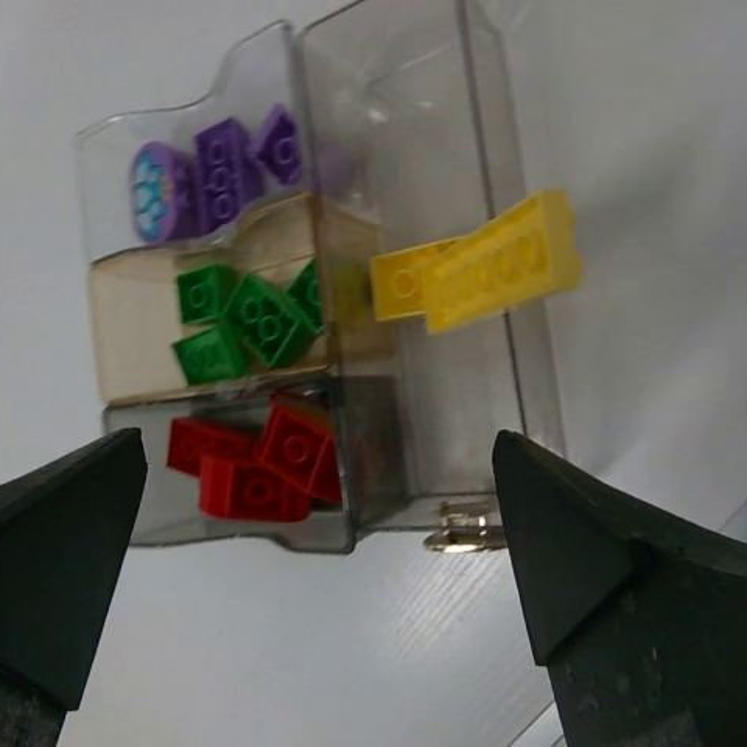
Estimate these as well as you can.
Moving the red lego located at (238, 489) toward the yellow lego located at (522, 257): is that a move to the left or to the right in this view?
(A) right
(B) left
A
The red lego located at (238, 489) is where the yellow lego located at (522, 257) needs to go. Does it have to move closer to the camera or farther from the camera?
(A) closer
(B) farther
B
Compared to the yellow lego located at (522, 257), which way vertically is the red lego located at (238, 489) in the image, down or up?
(A) up
(B) down
B
